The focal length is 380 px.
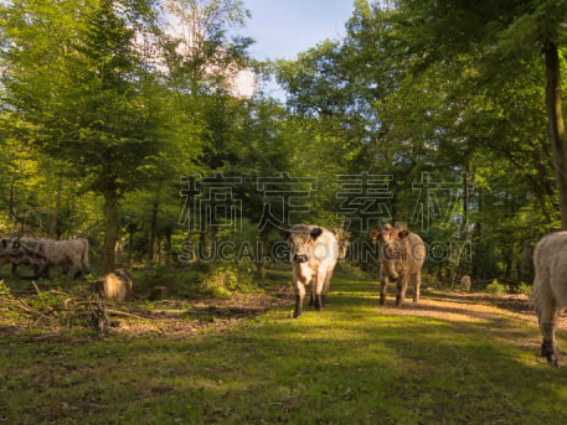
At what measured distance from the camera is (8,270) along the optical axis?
18294 mm

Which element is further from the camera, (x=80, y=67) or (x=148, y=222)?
(x=148, y=222)

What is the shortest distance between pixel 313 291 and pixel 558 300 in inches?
273

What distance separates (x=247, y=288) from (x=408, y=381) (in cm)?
1064

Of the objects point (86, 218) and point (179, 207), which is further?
point (86, 218)

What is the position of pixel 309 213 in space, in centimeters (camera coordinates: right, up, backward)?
(146, -8, -1964)

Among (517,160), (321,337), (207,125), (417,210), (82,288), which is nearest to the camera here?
(321,337)

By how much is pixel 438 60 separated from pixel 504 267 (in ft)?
98.9

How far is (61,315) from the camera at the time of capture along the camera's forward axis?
945 cm

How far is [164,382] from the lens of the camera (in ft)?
18.7

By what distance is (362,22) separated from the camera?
106 feet

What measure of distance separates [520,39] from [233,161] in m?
12.5

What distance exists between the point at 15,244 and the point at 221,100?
1026 centimetres

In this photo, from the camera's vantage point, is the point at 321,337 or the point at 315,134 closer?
the point at 321,337

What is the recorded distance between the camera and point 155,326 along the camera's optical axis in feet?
31.1

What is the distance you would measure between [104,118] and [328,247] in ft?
26.8

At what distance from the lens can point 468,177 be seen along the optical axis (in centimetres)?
2272

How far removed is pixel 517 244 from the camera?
65.0ft

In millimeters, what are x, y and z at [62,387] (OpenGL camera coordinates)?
(-2950, -2385, -5535)

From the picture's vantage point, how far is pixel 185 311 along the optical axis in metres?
11.4

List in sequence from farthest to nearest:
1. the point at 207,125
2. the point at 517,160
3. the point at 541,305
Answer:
the point at 207,125
the point at 517,160
the point at 541,305

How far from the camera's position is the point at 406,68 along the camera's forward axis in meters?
13.9

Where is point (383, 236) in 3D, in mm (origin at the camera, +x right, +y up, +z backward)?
(3468, -803, -12648)
